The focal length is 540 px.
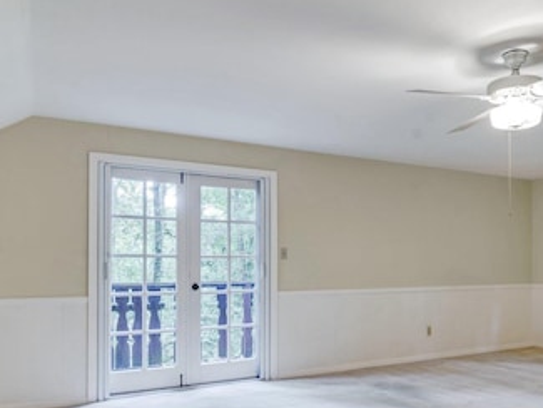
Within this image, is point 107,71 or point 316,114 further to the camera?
point 316,114

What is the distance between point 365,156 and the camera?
5856mm

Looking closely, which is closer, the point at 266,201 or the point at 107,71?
the point at 107,71

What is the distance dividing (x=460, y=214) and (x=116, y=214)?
13.1 feet

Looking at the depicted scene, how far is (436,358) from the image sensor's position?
238 inches

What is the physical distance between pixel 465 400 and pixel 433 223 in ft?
8.56

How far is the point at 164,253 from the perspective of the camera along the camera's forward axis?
5.09 meters

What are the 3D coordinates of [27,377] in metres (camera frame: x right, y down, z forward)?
(-1.87, 1.37, 4.54)

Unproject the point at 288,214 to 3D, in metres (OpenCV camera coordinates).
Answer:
(0.19, 0.12, 5.53)

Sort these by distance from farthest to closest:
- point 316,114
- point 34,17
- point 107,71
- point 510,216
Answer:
point 510,216 → point 316,114 → point 107,71 → point 34,17

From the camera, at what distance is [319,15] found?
2690mm

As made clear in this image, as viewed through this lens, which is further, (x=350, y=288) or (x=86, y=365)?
(x=350, y=288)

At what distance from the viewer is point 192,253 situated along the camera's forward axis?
5172 millimetres

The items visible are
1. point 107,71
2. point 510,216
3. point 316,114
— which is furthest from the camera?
point 510,216

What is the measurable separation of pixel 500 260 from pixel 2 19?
5.93 meters

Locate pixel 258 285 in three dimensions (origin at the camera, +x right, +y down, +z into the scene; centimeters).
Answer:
(-11, 82, 542)

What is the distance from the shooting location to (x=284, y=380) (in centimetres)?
521

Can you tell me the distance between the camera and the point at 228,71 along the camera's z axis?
138 inches

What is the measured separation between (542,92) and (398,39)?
903mm

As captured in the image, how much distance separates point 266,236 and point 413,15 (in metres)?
3.16

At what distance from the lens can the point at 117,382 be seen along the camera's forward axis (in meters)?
4.85

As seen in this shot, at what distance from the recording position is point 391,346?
5.87 m

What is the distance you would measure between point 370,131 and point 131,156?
2.08 meters
